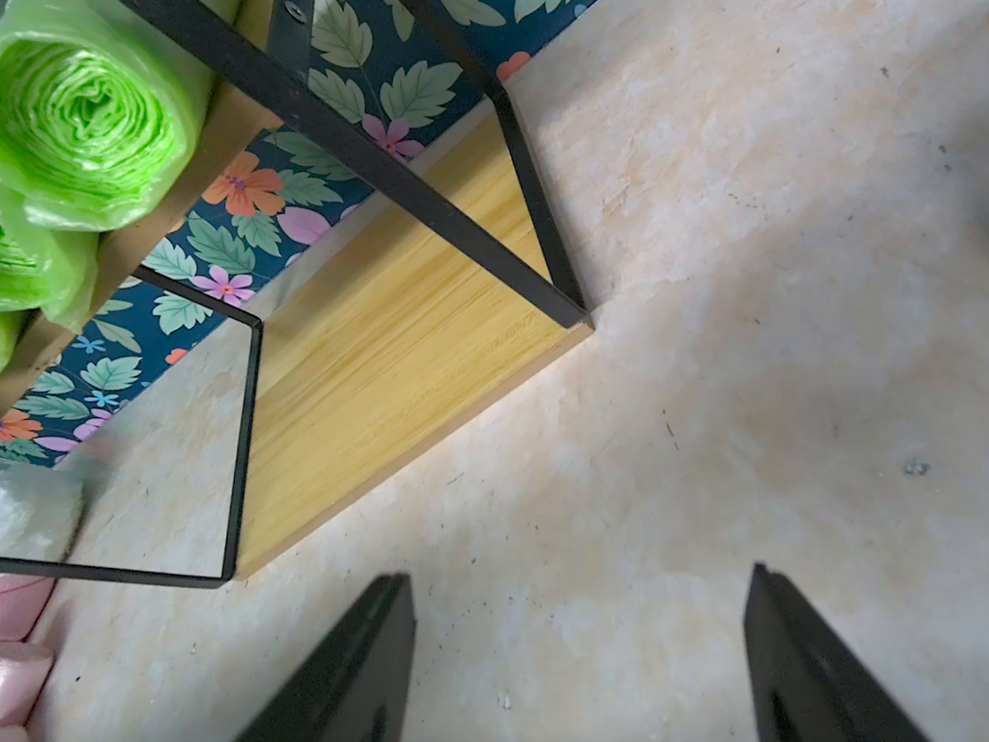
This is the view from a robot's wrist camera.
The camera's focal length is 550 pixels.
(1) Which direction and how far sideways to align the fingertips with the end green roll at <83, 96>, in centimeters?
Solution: 12.2 centimeters to the left.
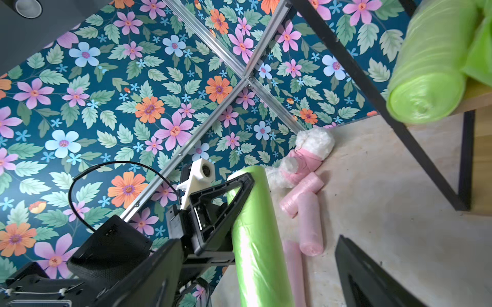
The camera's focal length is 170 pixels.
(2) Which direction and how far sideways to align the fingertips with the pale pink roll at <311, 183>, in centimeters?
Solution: 15.7 centimeters to the right.
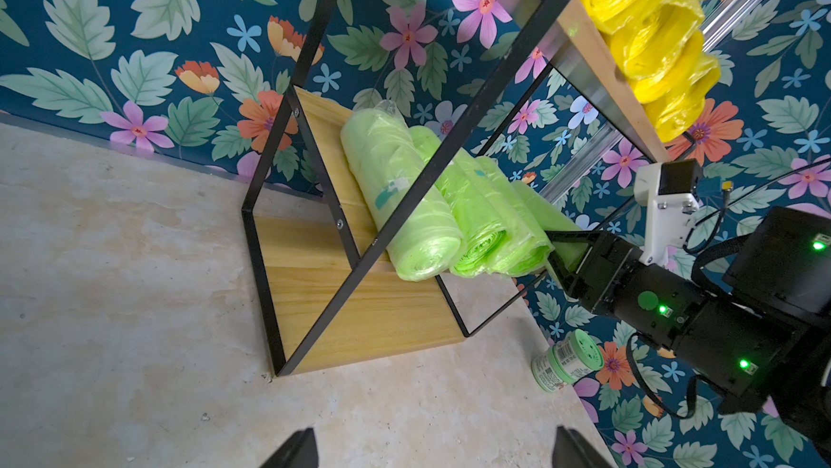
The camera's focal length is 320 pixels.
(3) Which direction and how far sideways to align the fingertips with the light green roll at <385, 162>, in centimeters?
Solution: 4.1 centimeters to the left.
